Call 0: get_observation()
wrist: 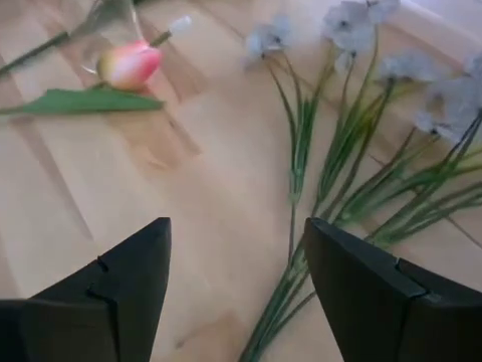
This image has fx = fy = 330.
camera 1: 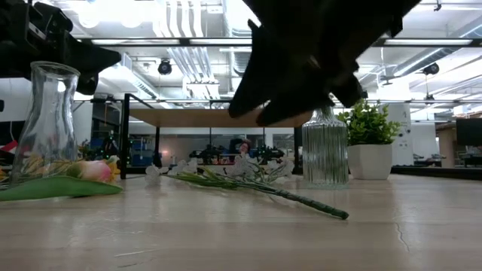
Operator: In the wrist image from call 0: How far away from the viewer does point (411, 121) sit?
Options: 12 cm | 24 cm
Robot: 24 cm
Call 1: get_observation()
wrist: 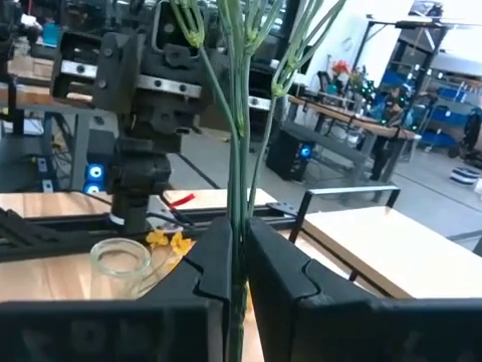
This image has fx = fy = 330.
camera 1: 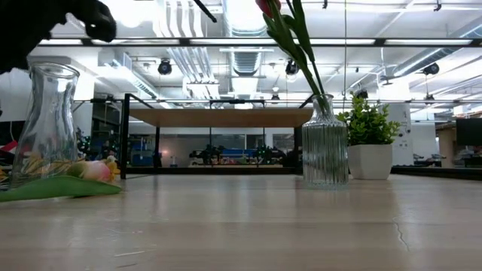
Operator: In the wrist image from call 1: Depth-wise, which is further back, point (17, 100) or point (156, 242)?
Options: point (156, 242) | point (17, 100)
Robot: point (17, 100)
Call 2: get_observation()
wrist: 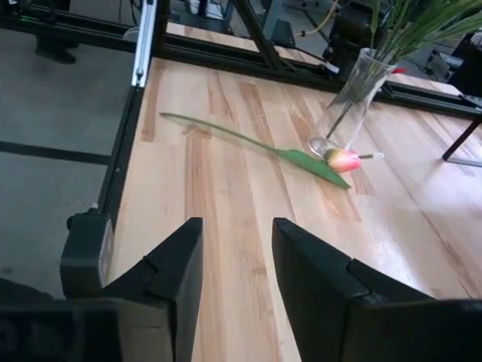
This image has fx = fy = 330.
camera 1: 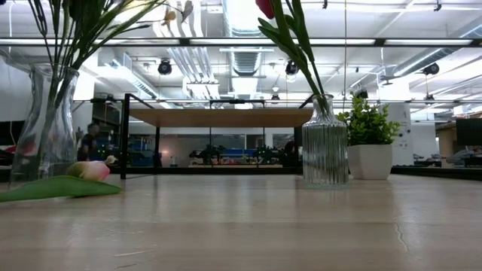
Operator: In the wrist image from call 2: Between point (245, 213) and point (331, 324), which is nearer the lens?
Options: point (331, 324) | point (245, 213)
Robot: point (331, 324)
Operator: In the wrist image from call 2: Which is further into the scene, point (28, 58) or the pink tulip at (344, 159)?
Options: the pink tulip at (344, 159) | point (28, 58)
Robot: point (28, 58)
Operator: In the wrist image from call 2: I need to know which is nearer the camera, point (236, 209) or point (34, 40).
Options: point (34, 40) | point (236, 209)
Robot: point (236, 209)
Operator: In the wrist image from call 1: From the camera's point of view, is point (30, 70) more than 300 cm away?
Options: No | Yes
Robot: No
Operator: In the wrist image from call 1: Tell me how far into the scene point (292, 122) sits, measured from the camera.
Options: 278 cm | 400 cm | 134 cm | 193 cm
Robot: 400 cm
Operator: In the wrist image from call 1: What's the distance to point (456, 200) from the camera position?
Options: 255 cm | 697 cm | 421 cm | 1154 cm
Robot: 421 cm
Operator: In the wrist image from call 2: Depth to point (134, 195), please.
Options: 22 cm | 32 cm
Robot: 32 cm
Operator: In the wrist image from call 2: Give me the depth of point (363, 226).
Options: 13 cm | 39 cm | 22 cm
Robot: 39 cm
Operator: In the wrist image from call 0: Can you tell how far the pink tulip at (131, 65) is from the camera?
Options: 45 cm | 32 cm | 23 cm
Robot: 23 cm
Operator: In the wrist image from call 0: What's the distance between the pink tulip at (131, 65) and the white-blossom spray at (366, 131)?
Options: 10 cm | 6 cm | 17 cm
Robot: 17 cm
